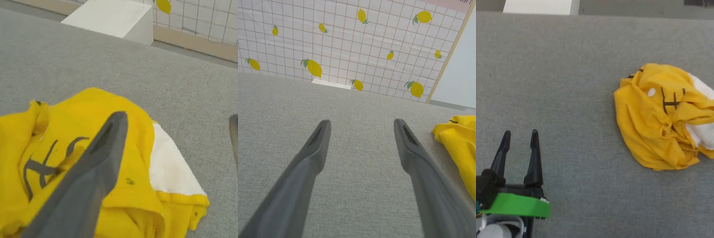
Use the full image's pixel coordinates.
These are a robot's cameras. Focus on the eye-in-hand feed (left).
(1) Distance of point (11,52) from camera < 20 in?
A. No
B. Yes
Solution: B.
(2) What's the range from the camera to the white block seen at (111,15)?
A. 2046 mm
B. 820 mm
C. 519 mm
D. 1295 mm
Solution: B.
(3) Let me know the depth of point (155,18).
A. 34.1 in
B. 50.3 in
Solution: A.
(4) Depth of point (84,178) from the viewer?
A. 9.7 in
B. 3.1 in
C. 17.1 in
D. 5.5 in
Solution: B.
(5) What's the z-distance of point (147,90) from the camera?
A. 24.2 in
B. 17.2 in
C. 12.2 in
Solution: C.
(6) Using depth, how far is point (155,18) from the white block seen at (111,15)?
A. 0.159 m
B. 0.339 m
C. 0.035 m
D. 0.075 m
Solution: A.
